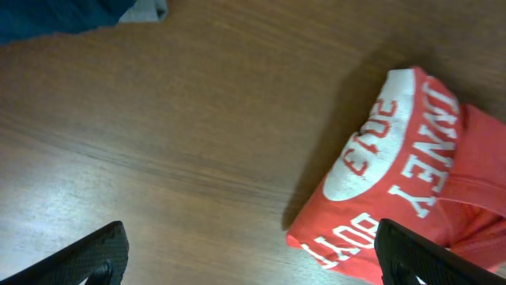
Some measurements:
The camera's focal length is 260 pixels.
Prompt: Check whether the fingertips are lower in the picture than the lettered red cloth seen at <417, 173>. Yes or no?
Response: yes

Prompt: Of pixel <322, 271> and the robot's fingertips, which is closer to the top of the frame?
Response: the robot's fingertips

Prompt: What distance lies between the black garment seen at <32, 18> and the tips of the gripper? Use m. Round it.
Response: roughly 0.21 metres

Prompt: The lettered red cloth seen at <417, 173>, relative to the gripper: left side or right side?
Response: right

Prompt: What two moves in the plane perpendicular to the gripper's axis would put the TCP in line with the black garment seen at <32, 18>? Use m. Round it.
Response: left: 0.15 metres; up: 0.07 metres

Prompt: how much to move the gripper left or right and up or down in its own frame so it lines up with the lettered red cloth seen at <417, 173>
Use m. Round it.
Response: right: 0.14 metres; down: 0.05 metres

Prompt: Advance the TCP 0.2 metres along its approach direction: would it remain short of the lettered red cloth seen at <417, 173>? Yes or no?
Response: no

